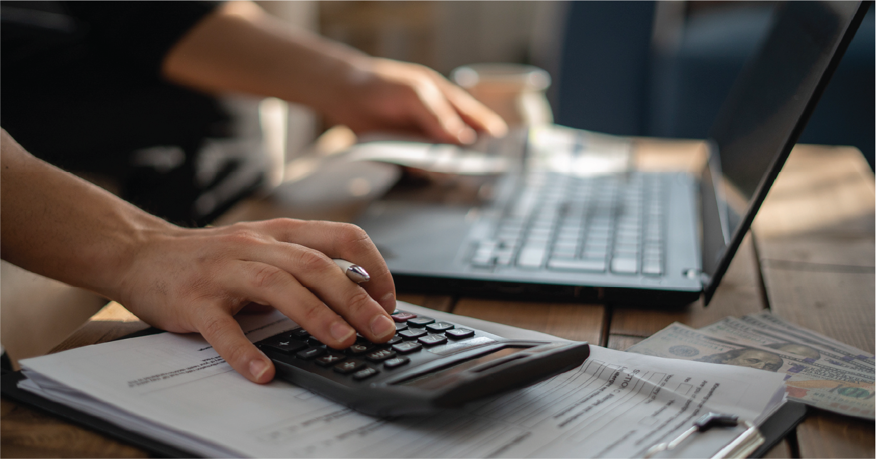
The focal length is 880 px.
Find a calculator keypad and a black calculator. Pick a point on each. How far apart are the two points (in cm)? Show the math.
Calculator keypad: pixel (369, 351), depth: about 49.6 cm
Black calculator: pixel (419, 365), depth: about 47.5 cm
Offset across the image: about 2.9 cm
Depth offset = 49.6 - 47.5 = 2.1 cm
Distance = sqrt(offset across the image^2 + depth offset^2) = sqrt(2.9^2 + 2.1^2) = 3.6 cm
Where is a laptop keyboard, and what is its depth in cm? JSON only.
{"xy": [580, 225], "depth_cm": 76.0}
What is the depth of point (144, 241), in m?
0.579
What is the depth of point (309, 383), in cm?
48.0
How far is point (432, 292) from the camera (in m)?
0.661
